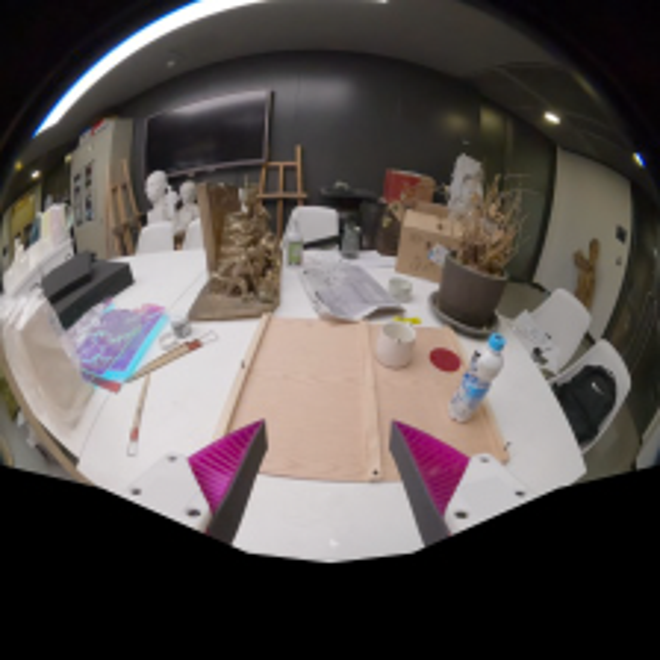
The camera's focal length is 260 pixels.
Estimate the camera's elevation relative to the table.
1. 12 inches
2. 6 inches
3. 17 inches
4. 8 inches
3. 17 inches
